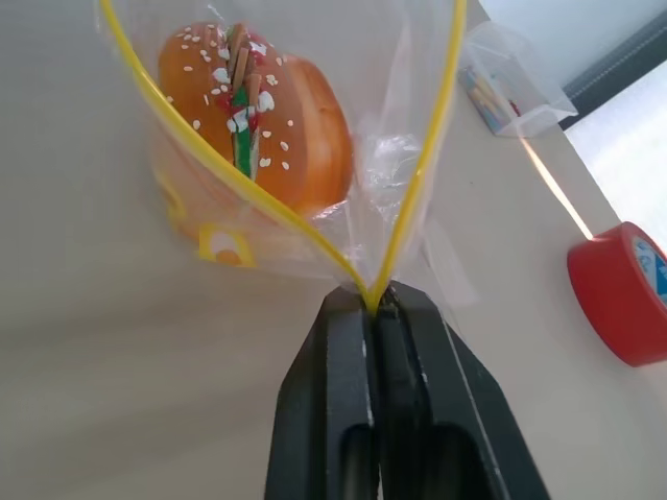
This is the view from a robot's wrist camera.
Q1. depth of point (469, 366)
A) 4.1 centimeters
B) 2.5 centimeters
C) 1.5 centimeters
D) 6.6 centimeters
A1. D

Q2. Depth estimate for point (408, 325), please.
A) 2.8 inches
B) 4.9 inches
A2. A

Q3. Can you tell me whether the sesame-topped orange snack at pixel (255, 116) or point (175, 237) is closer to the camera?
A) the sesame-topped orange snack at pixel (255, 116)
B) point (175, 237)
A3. A

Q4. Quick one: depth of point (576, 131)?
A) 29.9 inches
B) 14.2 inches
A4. A

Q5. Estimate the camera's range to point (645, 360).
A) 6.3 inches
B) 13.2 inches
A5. B

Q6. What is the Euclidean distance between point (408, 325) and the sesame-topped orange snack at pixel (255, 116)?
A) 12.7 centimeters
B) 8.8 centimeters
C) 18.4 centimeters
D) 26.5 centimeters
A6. B

